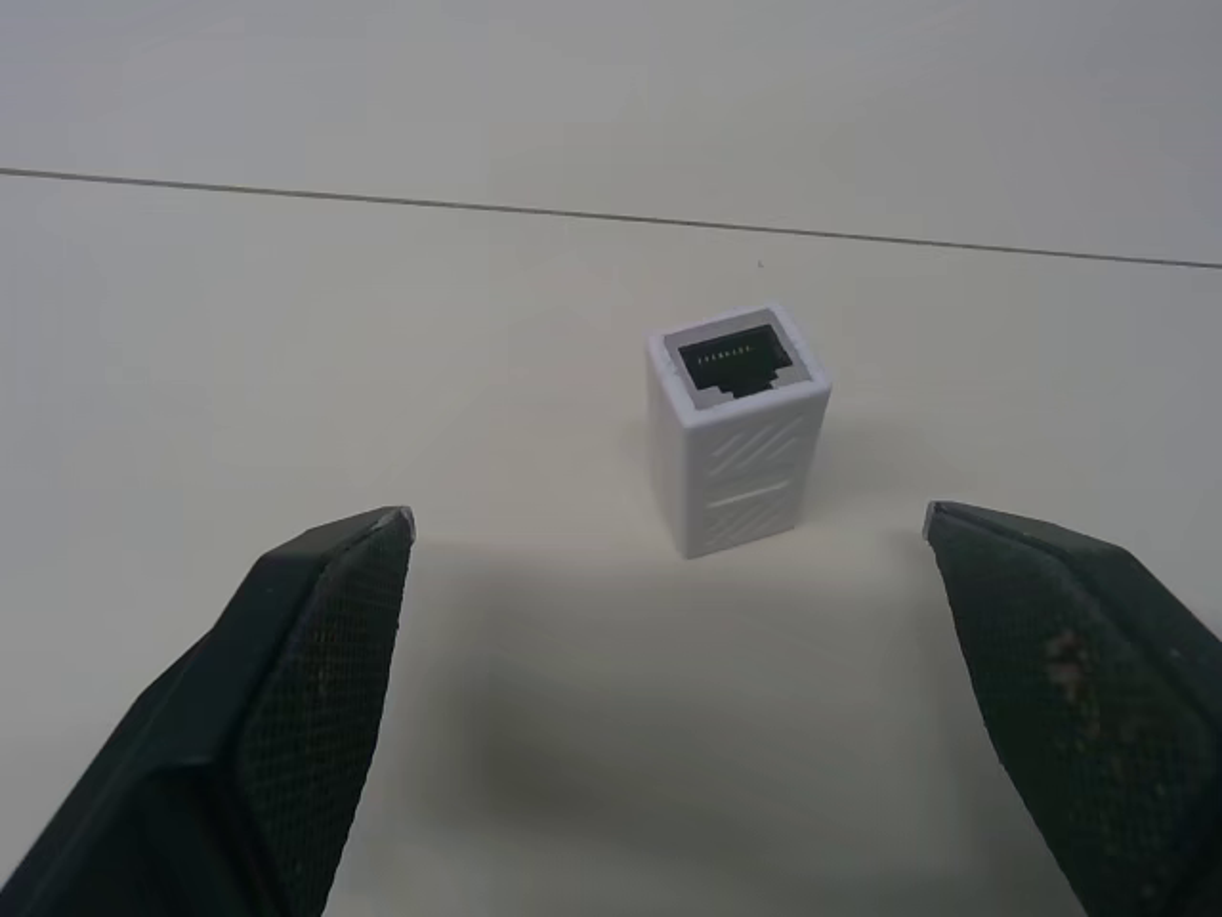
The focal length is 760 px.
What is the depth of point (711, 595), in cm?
10.8
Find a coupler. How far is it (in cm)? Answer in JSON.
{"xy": [743, 436], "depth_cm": 9.2}
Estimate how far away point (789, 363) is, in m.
0.093
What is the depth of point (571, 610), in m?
0.106
